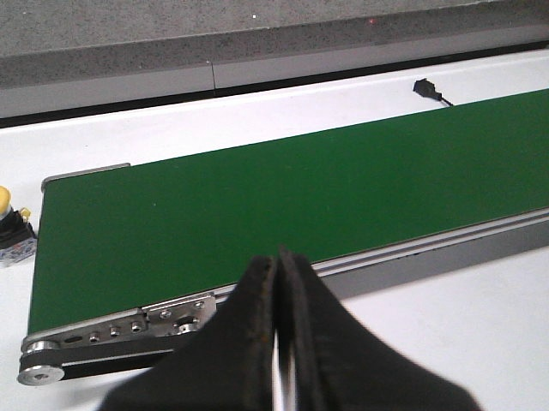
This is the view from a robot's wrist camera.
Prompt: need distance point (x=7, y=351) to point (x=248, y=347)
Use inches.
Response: Roughly 14.6 in.

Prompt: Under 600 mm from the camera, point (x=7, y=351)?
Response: Yes.

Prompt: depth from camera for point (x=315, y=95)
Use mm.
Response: Roughly 594 mm.

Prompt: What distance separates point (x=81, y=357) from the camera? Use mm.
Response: Roughly 284 mm.

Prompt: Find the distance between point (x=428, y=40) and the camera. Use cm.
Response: Roughly 62.0 cm.

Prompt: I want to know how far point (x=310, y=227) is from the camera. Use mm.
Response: Roughly 348 mm.

